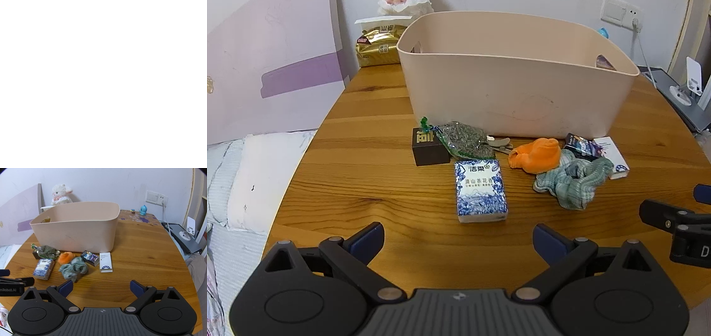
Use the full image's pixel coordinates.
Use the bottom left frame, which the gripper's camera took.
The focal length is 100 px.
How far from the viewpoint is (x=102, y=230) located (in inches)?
8.78

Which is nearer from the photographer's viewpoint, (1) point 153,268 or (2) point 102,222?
(2) point 102,222

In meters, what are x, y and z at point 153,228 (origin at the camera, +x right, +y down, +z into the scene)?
(0.256, -0.151, 0.429)

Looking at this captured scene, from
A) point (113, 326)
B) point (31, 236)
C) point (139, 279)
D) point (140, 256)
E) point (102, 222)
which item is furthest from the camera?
point (31, 236)

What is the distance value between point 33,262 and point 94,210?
31.8 centimetres

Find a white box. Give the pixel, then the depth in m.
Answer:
(105, 262), 0.259 m

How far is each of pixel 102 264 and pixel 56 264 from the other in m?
0.144

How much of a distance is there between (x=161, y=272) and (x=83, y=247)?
240mm

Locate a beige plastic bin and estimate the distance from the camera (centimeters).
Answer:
(77, 230), 22.6 centimeters

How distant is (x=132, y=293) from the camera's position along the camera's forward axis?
0.690 feet

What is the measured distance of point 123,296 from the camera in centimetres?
20.6

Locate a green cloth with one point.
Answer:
(73, 268)

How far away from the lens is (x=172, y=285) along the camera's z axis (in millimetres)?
213

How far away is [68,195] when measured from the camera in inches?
20.74

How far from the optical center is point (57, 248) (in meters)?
0.295

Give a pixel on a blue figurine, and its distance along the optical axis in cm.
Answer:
(143,210), 53.2 cm

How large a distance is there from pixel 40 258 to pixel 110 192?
1.899 ft

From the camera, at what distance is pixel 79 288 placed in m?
0.220

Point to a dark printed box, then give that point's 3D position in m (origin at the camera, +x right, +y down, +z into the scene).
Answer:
[89, 257], at (-0.036, -0.002, 0.260)

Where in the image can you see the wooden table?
(142, 258)

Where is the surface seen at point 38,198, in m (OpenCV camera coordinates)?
(-0.499, -0.463, 0.507)

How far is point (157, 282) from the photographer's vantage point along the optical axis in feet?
0.740

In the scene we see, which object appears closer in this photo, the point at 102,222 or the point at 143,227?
the point at 102,222
